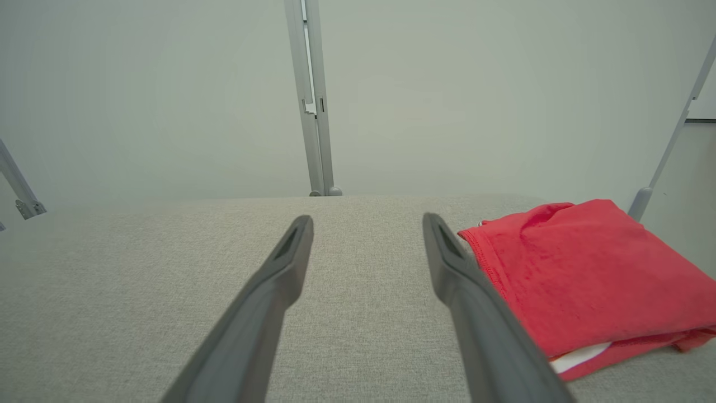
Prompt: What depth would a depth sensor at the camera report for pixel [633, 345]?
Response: 21.5 centimeters.

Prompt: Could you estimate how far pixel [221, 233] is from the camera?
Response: 41.5 centimeters.

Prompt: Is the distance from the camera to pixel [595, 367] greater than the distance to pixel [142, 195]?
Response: No.

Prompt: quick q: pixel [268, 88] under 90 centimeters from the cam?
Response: Yes.

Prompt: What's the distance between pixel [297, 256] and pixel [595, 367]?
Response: 26.9 centimeters.

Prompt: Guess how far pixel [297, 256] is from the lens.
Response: 9.1 centimeters.

